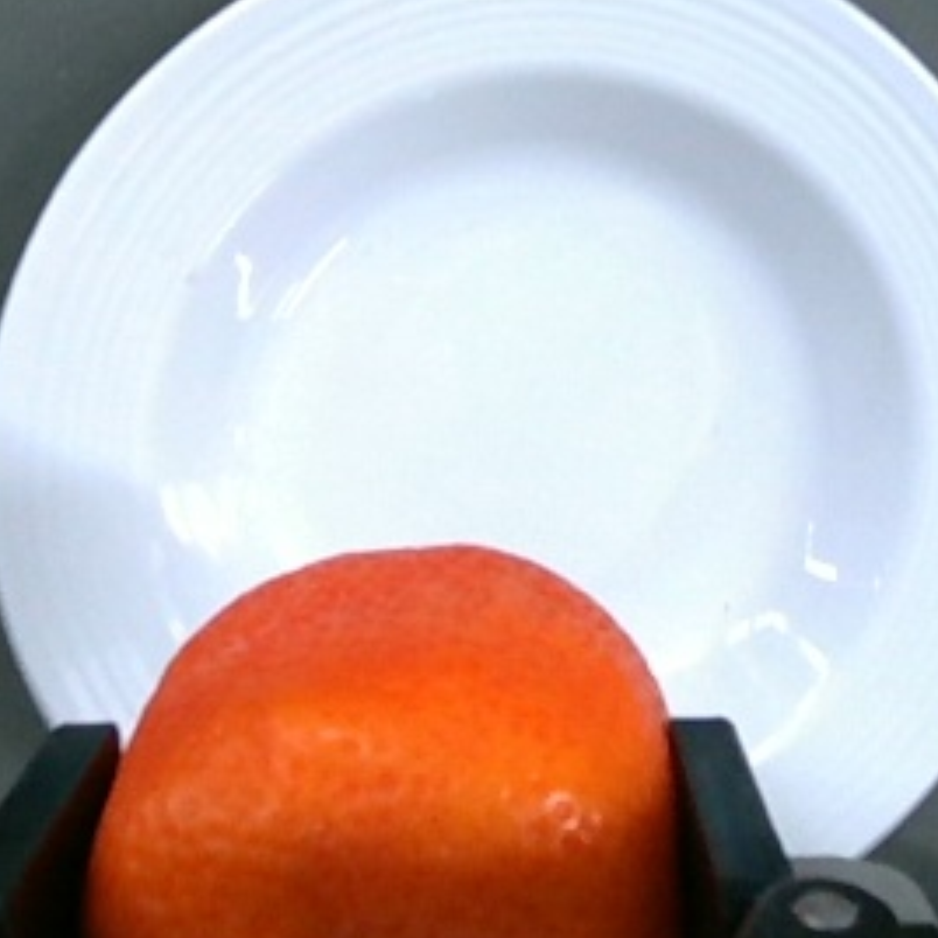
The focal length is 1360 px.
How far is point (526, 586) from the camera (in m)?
0.155
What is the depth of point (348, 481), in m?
0.290
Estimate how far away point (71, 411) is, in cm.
26.0
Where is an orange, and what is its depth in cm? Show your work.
Pixel: (383, 897)
Edges: (96, 848), (673, 848)
Size in the image = 673 - 96 = 577 px
Actual size ≈ 5.6 cm
Distance = focal length × actual size / size in the image = 1360 × 5.6 / 577 = 13.2 cm
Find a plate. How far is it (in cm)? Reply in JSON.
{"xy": [554, 239], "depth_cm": 29.0}
